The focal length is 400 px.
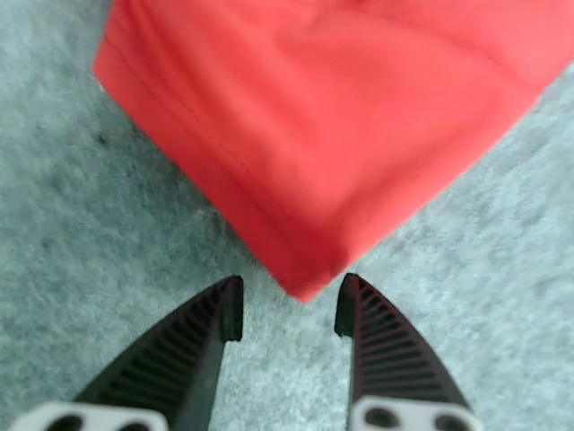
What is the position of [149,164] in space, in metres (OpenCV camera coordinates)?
(-0.052, -0.018, 0.146)

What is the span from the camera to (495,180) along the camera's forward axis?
155 mm

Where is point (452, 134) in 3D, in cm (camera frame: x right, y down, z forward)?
(5.7, -2.9, 14.6)

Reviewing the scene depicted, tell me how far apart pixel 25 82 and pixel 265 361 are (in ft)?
0.434

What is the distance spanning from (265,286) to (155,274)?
39 mm

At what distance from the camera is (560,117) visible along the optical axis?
159mm

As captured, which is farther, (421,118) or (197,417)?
(421,118)

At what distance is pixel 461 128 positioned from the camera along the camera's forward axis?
0.479 feet

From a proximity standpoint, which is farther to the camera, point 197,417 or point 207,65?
point 207,65

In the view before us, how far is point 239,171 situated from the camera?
14.2 cm

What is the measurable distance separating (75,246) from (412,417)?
121 mm

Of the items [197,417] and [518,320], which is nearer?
[197,417]

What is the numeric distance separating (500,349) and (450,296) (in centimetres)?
2.7

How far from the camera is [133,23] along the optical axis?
0.468 ft

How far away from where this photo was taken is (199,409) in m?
0.089

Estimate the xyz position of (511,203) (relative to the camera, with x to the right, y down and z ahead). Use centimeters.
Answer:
(8.3, -0.5, 15.4)

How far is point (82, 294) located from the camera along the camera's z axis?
0.139m

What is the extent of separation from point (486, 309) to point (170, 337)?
11.4 cm

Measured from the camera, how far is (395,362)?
89mm

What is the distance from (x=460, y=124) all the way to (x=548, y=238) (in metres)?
0.056

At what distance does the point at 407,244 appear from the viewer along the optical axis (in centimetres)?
15.0
